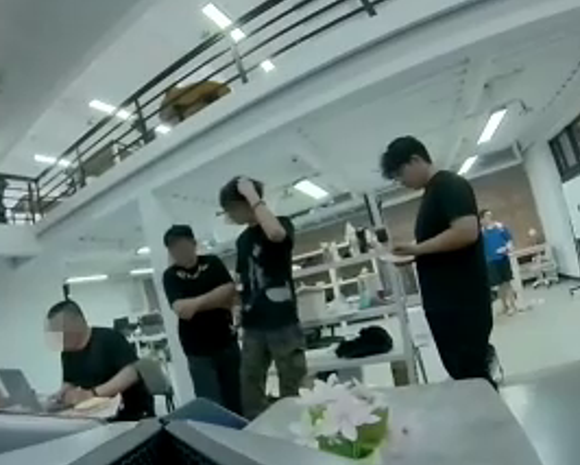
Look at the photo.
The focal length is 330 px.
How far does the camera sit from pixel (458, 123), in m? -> around 4.336 m
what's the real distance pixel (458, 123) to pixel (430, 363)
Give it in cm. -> around 317.9 cm
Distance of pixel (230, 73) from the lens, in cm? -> around 320.3 cm
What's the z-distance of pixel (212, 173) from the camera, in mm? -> around 3410 mm
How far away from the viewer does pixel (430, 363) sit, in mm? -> around 2472 mm
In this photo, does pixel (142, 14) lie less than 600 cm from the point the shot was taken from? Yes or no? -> yes
